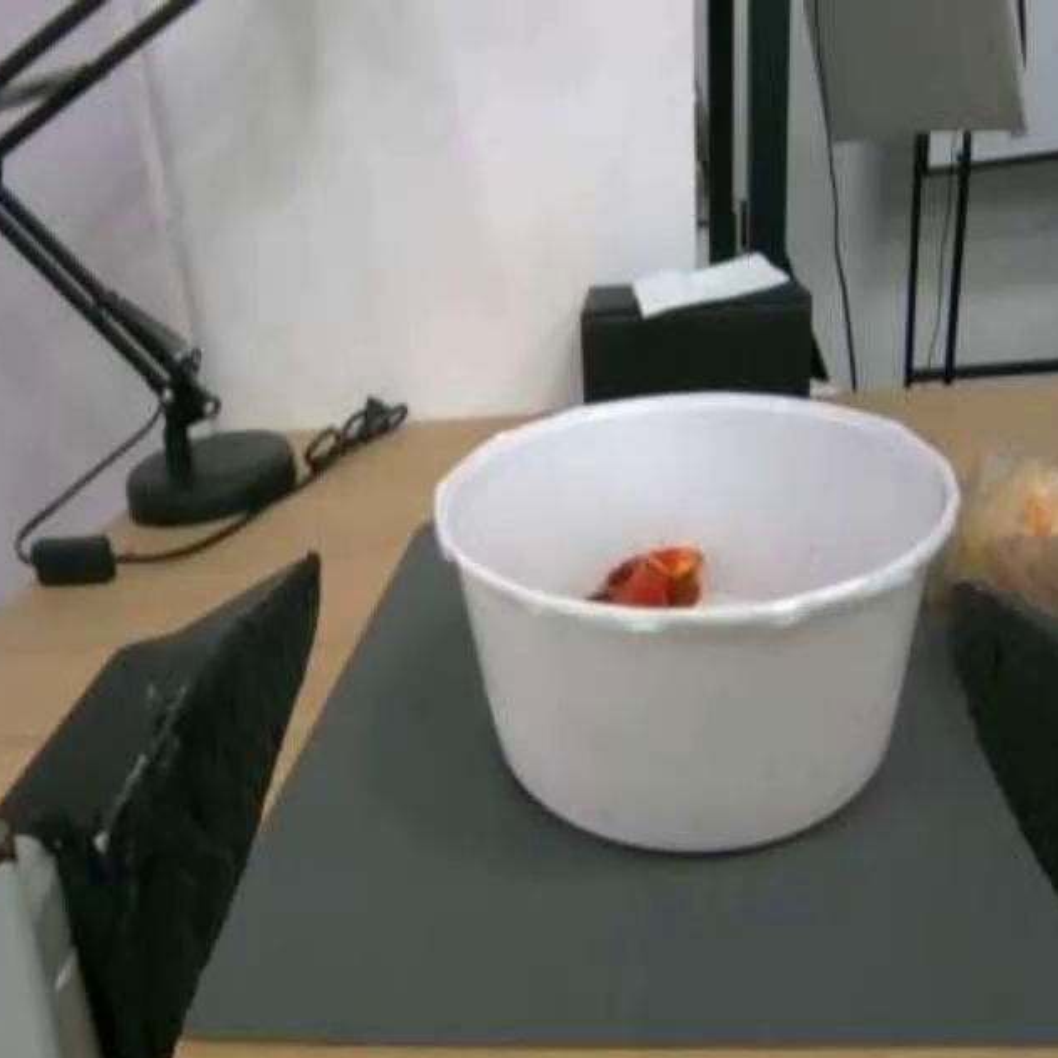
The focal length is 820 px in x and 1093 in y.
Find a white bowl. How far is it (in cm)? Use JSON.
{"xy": [716, 726], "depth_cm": 28.8}
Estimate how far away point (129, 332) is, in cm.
67.0
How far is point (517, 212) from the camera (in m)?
0.81
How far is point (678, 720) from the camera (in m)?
0.29
